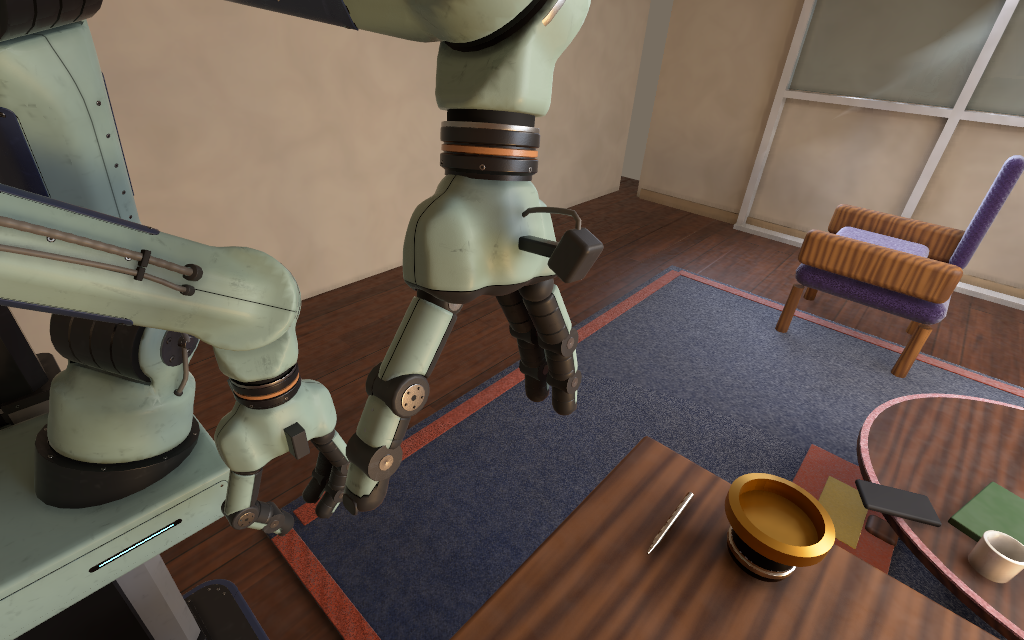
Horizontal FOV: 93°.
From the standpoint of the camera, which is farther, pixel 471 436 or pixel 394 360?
pixel 471 436

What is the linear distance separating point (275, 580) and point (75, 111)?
154.2 cm

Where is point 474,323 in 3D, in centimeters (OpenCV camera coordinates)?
(-22.1, 2.1, 285.5)

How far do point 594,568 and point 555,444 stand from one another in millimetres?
1285

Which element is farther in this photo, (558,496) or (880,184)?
(880,184)

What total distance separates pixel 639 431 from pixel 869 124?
331.3cm

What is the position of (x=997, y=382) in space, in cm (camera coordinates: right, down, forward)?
(257.3, 33.1, 257.2)

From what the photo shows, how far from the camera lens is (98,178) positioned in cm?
43.2

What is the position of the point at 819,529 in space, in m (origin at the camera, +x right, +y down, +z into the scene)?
(0.464, 0.316, 0.732)

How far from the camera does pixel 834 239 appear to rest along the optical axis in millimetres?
2534

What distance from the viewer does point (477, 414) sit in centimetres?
216.6

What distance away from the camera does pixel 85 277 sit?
0.32 metres

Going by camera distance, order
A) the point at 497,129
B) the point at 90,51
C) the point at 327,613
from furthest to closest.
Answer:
1. the point at 327,613
2. the point at 90,51
3. the point at 497,129

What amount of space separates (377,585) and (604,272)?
259.6 cm

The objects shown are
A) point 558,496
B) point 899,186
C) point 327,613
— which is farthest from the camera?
point 899,186

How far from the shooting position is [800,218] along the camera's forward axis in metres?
4.23

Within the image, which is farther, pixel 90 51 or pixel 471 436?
pixel 471 436

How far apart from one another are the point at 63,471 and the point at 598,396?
1992 millimetres

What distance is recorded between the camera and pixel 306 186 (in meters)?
2.72

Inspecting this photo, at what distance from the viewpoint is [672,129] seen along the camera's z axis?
184.73 inches

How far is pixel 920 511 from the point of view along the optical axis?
1293mm

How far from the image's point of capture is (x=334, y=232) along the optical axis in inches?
116.71

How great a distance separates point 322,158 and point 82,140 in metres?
2.55
